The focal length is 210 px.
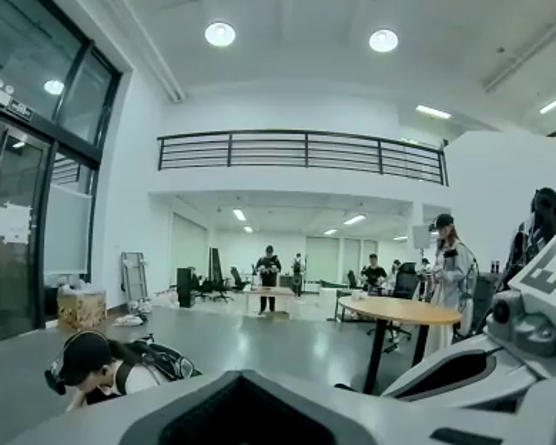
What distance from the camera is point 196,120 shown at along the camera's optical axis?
446.0cm

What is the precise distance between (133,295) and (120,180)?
6.672ft

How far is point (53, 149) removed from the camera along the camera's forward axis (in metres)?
1.892

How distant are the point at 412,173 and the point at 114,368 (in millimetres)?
5479

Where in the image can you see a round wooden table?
[409,311]

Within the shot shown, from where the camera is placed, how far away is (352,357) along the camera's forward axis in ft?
7.253

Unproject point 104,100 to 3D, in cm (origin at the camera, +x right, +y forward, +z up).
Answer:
(-290.6, 293.6, 235.3)

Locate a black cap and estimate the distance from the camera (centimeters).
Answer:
[90,364], 45.8 centimeters

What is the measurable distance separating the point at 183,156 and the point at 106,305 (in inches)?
129.45

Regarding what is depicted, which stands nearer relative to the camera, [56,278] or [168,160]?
[56,278]

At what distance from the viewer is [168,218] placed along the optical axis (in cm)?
478.8

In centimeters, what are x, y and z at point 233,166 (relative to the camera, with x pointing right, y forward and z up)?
(-83.4, 409.1, 109.9)

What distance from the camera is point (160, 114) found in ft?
13.935

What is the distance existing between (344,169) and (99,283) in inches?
185.44

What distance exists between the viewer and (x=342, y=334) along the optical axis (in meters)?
3.062

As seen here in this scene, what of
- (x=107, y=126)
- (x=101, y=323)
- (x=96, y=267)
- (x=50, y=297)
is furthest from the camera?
(x=107, y=126)

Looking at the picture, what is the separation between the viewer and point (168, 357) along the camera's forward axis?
0.844 metres

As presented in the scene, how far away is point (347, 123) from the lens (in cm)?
456.1

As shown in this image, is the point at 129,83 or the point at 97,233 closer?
the point at 97,233
